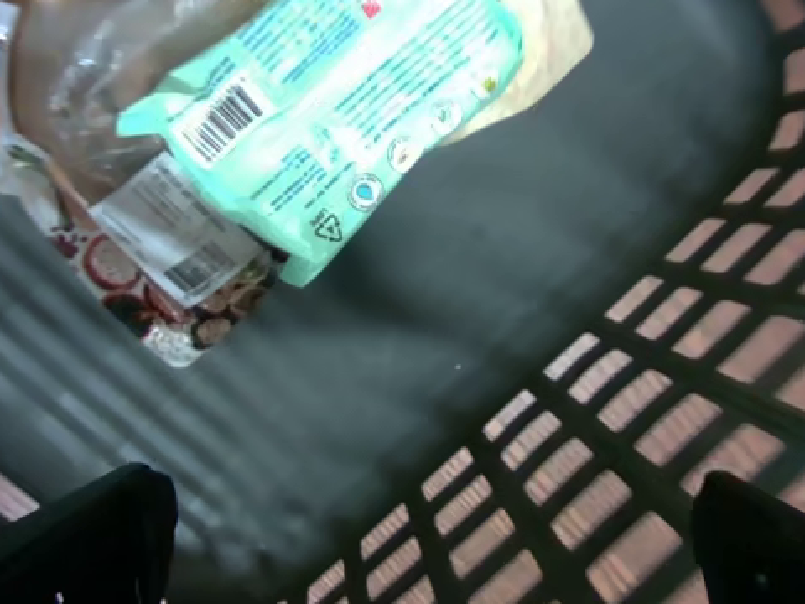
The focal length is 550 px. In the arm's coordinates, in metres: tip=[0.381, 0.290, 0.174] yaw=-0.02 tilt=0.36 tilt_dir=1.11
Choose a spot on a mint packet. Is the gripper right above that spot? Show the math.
Mint packet: pixel (307, 116)
Where the gripper would land: (369, 335)
Offset right in the picture ≈ -0.023 m
Offset up in the picture ≈ 0.083 m
Picture right, in the arm's axes = (cos(yaw), sin(yaw)) = (cos(-0.02), sin(-0.02)) = (1.000, -0.020)
Picture up, in the arm's axes = (-sin(yaw), cos(yaw)) = (0.020, 1.000)
Move = offset right · picture right + offset up · picture up = -0.023 · (1.000, -0.020) + 0.083 · (0.020, 1.000) = (-0.021, 0.083) m
Target = tip + move = (0.381, 0.290) + (-0.021, 0.083) = (0.360, 0.373) m
Distance to move = √((-0.021)² + 0.083²) = 0.086 m
Lined up (within 0.02 m)? 0.086 ≥ 0.02, so no
